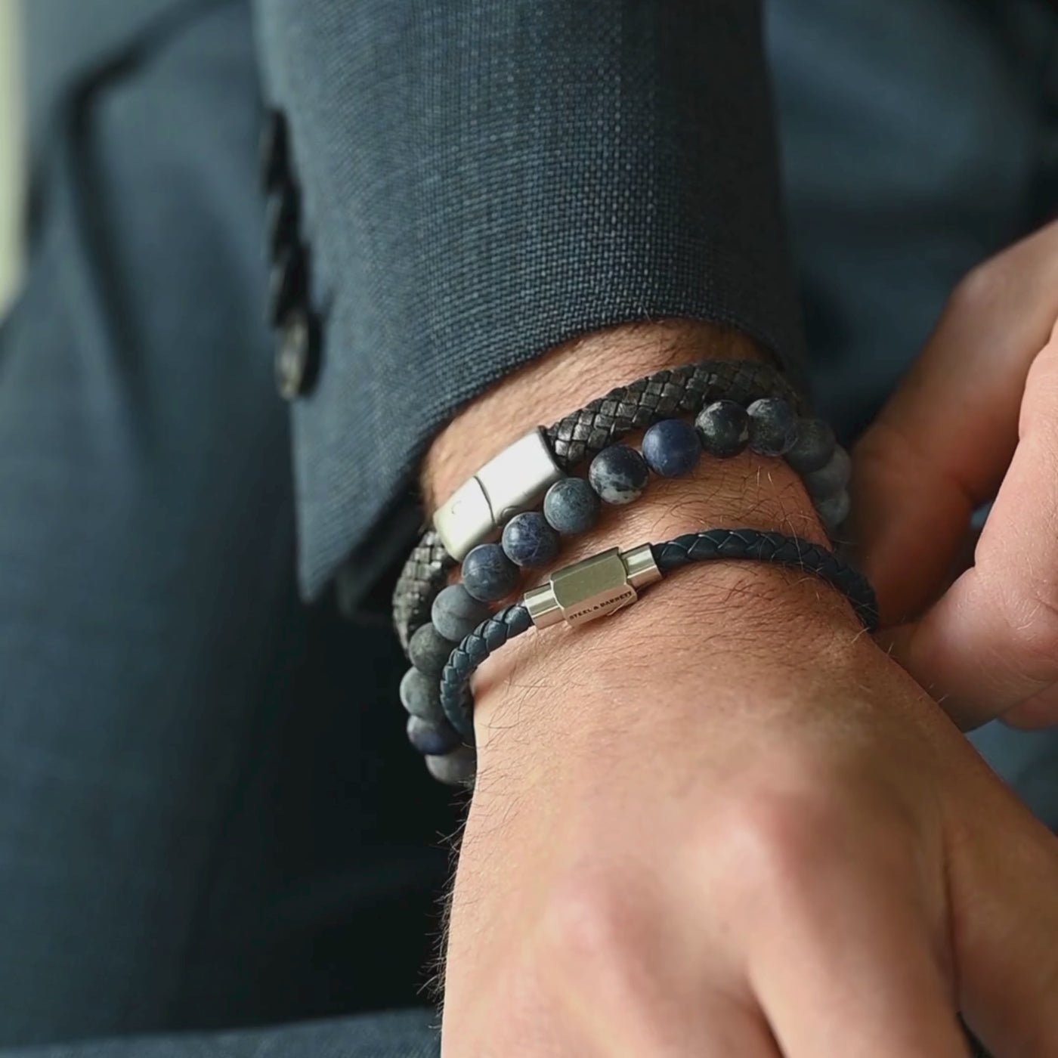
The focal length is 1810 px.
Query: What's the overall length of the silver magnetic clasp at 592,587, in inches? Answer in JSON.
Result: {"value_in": 0.8}
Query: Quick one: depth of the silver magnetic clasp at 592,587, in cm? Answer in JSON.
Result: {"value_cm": 26.5}
